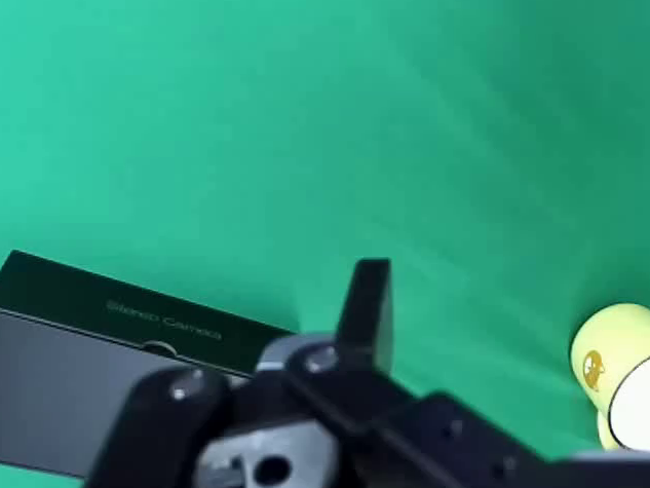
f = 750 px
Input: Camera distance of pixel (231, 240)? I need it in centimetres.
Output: Roughly 54.3 centimetres.
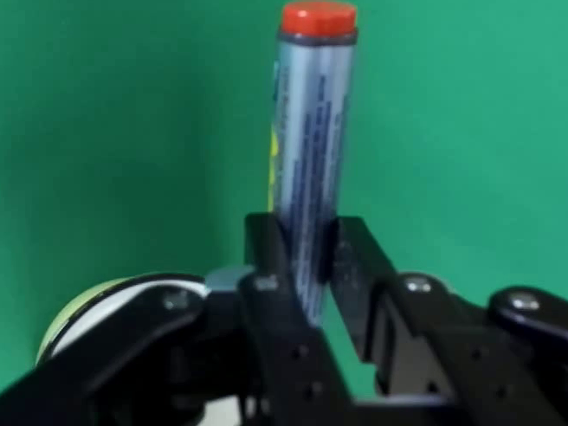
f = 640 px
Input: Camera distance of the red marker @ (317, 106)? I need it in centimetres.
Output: Roughly 15.1 centimetres.
